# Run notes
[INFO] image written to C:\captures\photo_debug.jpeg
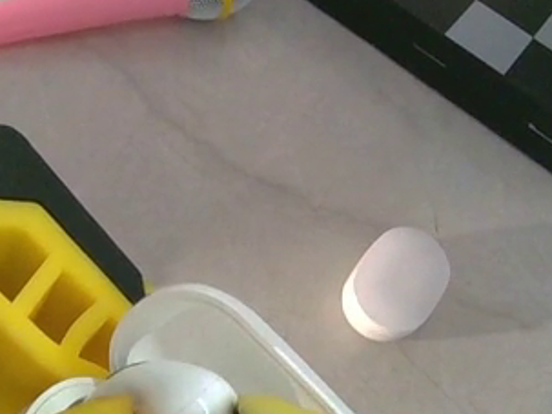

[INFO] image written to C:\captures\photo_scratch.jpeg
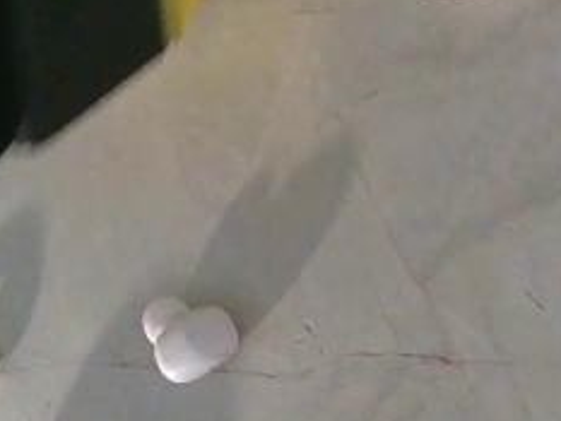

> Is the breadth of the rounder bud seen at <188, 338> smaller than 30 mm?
Yes
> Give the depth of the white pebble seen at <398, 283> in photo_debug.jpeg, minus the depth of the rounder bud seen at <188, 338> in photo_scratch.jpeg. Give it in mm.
127 mm
